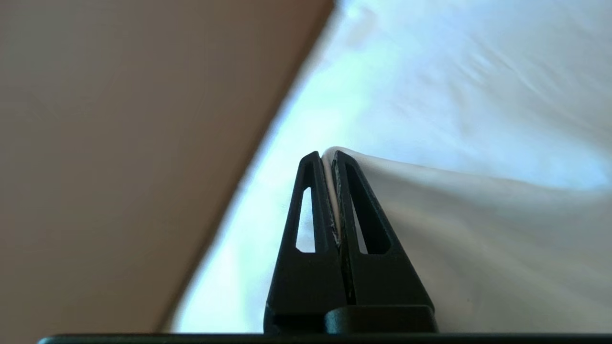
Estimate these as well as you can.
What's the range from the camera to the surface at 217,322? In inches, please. Looks like 18.0 in.
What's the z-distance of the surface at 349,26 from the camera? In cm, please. Somewhere near 61.2 cm.
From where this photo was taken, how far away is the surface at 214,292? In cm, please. It's about 49.2 cm away.
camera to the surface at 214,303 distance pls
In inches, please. 18.9 in, roughly.
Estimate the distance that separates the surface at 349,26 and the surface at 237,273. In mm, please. I'd say 507 mm.
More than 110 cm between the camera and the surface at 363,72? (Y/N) N
